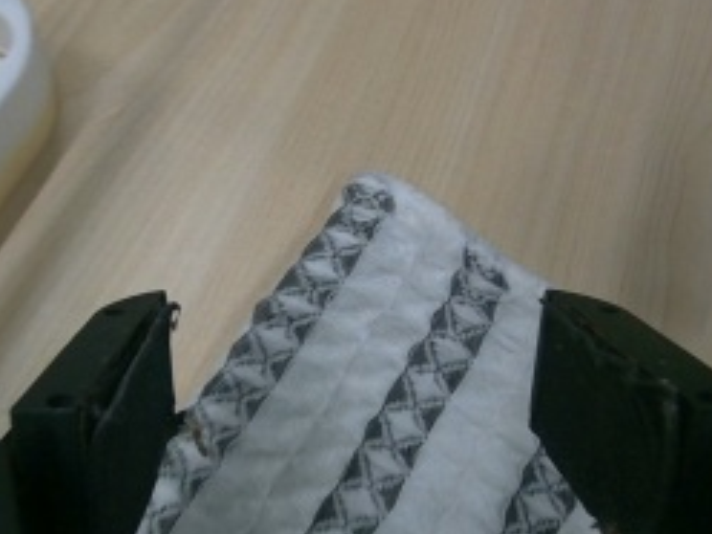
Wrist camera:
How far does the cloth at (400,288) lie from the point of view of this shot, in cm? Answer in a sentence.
The estimated depth of the cloth at (400,288) from the camera is 16.4 cm.
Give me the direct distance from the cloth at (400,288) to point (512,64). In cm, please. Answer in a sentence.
The estimated distance from point (512,64) to the cloth at (400,288) is 8.8 cm.
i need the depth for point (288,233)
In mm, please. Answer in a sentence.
The z-distance from the camera to point (288,233) is 166 mm.
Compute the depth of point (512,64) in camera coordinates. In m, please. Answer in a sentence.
Point (512,64) sits 0.203 m from the camera.
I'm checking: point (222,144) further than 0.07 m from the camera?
yep
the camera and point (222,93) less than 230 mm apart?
yep
